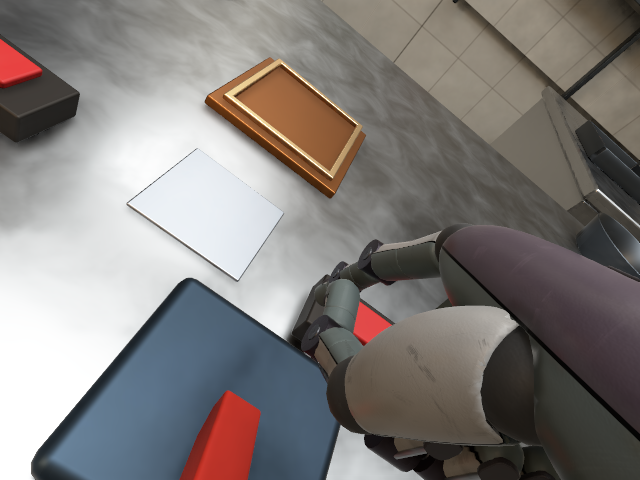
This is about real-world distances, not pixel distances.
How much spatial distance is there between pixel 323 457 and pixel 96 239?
0.599 feet

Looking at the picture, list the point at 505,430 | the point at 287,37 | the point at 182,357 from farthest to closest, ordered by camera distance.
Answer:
the point at 287,37
the point at 182,357
the point at 505,430

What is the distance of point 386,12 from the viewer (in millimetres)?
2533

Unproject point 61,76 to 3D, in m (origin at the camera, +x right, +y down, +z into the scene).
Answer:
(-0.192, -0.122, 0.301)

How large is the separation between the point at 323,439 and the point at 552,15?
2739 millimetres

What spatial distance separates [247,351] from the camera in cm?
23.5

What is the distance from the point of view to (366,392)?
0.333ft

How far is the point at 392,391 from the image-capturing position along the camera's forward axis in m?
0.092

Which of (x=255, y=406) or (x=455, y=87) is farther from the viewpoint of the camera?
(x=455, y=87)

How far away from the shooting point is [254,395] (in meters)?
0.222

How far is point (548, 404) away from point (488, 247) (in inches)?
1.75

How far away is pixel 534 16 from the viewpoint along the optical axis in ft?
7.418

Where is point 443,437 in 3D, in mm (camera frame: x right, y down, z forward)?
(27, 43, 87)

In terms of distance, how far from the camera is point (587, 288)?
73 millimetres

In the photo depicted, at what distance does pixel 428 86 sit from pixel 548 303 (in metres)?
2.919

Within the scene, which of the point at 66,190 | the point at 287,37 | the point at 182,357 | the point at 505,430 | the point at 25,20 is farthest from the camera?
the point at 287,37

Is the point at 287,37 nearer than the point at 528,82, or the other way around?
the point at 287,37

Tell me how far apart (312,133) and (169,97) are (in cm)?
14.8

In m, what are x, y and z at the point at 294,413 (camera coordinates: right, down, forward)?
(-0.014, 0.098, 0.229)

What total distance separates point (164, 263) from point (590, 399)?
0.798ft

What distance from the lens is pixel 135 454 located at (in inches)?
6.95

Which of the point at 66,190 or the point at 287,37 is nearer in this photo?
the point at 66,190

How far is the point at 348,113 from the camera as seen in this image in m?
0.536
